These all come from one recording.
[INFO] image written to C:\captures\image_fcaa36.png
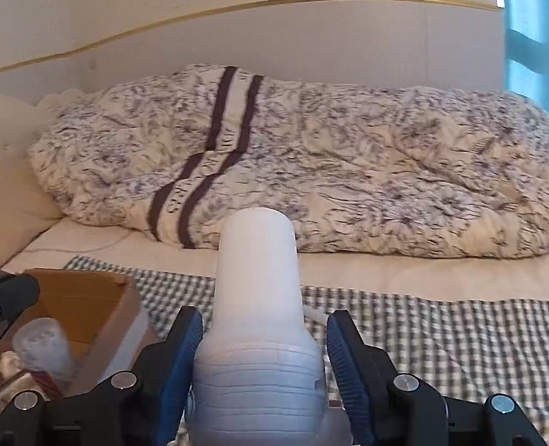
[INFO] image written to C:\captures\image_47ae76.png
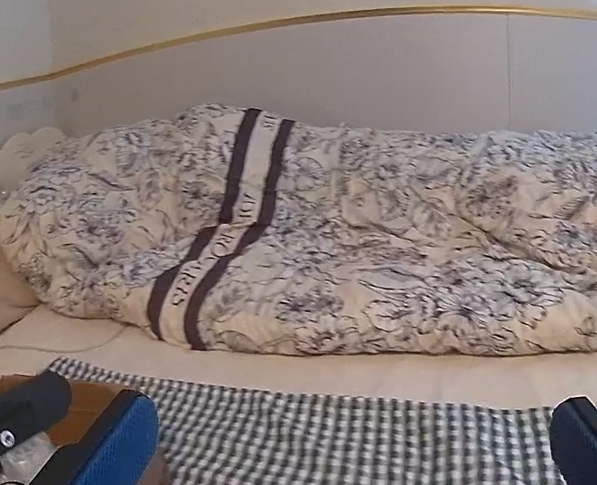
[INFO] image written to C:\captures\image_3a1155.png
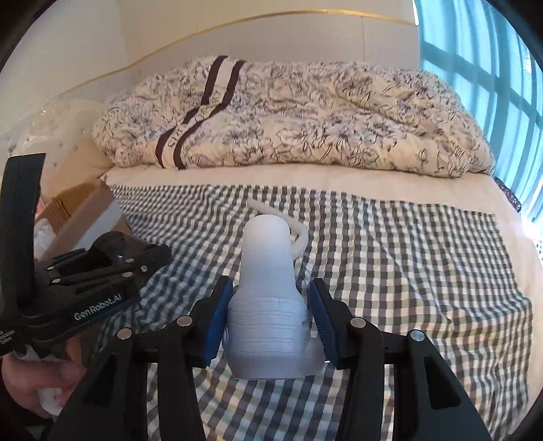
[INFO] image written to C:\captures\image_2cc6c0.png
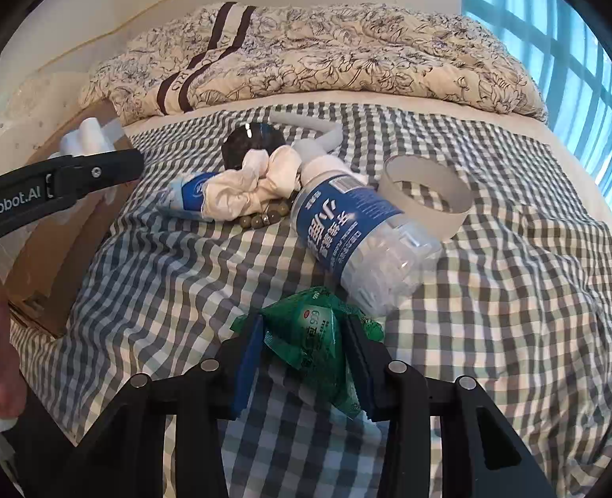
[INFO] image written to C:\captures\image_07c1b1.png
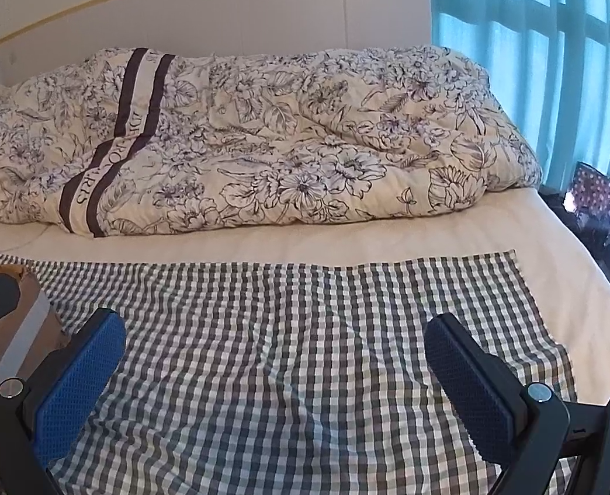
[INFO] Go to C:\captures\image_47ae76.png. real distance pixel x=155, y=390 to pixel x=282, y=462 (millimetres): 270
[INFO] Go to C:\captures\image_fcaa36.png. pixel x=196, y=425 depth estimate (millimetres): 88
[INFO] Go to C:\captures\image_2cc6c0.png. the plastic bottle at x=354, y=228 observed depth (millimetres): 129
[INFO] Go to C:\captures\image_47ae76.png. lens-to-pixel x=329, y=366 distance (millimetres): 718
